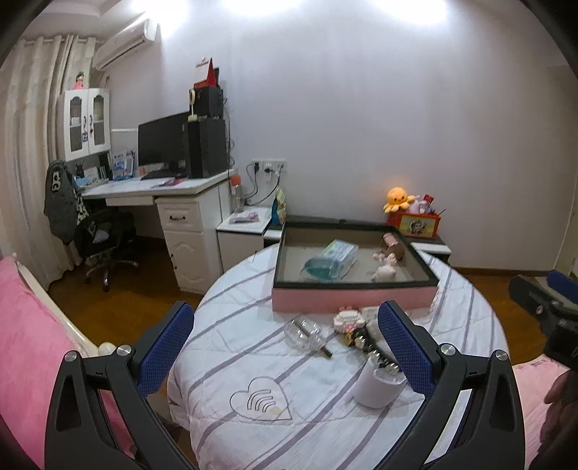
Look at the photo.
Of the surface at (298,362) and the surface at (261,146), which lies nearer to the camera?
the surface at (298,362)
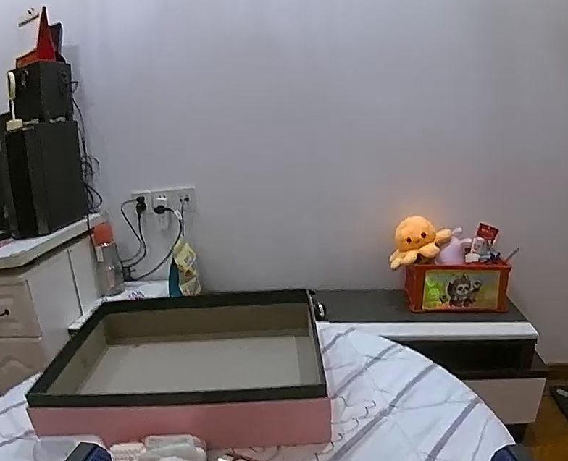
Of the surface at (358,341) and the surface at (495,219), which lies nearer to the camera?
the surface at (358,341)
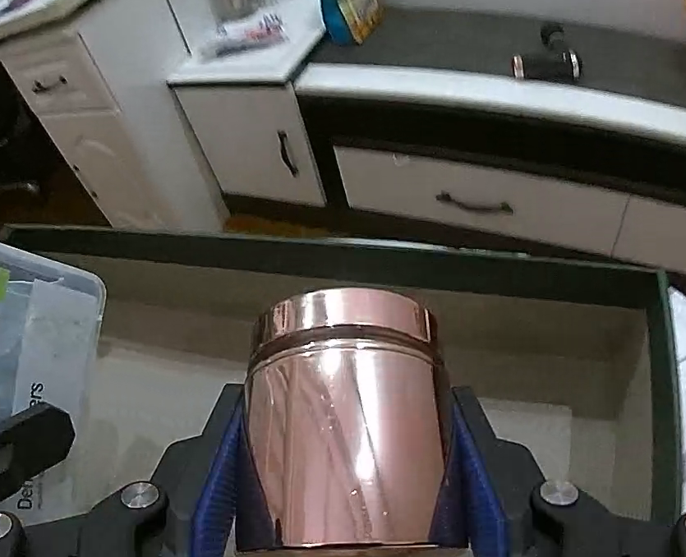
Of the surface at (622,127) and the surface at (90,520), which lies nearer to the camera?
the surface at (90,520)
